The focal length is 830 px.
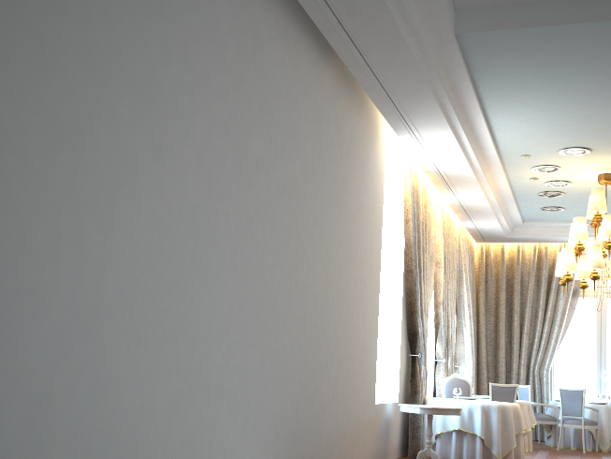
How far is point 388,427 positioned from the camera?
1087cm

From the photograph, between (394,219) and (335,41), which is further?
(394,219)

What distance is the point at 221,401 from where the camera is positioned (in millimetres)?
5809

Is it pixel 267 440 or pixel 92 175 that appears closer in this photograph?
pixel 92 175

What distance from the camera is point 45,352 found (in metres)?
3.89

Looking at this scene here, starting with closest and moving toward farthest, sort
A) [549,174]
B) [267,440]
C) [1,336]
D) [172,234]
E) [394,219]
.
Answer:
1. [1,336]
2. [172,234]
3. [267,440]
4. [394,219]
5. [549,174]

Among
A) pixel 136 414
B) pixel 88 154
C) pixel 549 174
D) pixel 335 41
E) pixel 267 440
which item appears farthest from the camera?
pixel 549 174

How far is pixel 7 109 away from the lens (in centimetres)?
367

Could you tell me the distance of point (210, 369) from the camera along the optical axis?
565 cm

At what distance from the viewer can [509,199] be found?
14.5m

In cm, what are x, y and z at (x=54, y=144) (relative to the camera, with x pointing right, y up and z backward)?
(-121, 41, -399)

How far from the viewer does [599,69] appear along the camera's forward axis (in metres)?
8.62

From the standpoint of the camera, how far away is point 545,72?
8.76 meters

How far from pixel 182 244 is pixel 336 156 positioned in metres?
3.58

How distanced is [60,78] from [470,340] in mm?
13219

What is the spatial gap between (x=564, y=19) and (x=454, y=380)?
23.3 ft

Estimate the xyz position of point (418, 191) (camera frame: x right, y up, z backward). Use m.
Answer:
(1.63, 0.54, -12.07)

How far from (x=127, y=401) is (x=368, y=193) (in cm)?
568

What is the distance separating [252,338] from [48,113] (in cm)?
291

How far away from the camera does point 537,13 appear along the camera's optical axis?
770 cm

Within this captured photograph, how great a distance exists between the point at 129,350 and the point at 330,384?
4.03 m

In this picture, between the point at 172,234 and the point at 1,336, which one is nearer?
the point at 1,336

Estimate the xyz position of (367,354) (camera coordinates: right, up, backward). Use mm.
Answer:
(729, -1479, -9784)
